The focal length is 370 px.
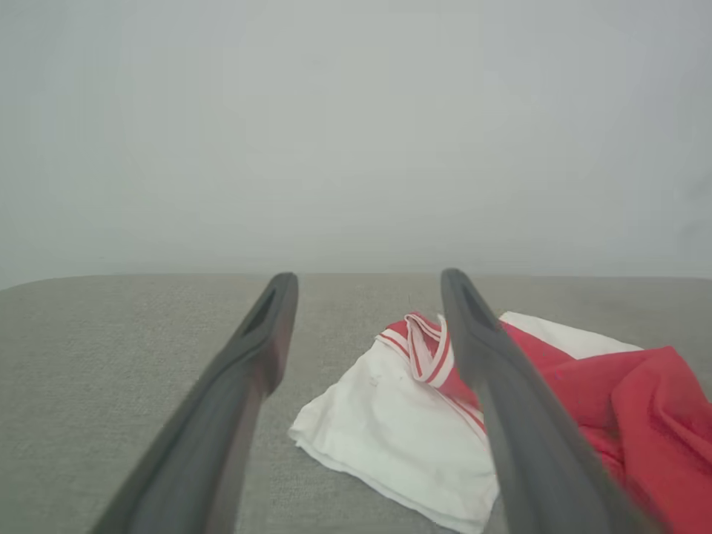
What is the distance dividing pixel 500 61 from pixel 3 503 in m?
0.696

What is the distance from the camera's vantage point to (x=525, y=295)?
1.446ft

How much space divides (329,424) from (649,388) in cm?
22.2

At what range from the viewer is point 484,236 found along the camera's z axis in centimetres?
65.9

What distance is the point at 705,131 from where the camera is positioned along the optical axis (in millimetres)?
582

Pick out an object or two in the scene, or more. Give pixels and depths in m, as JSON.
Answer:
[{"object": "garment", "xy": [389, 430], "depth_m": 0.258}]

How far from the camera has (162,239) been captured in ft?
2.093

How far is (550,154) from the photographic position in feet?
1.945

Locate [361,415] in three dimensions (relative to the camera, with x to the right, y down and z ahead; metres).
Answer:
(0.004, 0.108, 0.265)

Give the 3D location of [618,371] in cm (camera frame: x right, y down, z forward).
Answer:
(19.3, 7.8, 25.1)

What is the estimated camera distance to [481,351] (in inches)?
3.00

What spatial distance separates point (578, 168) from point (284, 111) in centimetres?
51.2

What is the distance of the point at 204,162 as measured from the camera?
57.9 cm

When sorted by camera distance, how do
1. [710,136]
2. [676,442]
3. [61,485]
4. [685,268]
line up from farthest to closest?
[685,268]
[710,136]
[61,485]
[676,442]

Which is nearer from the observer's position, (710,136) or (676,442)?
(676,442)

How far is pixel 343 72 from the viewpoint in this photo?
0.525m

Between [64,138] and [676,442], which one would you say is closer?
[676,442]

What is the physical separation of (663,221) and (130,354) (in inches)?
35.18
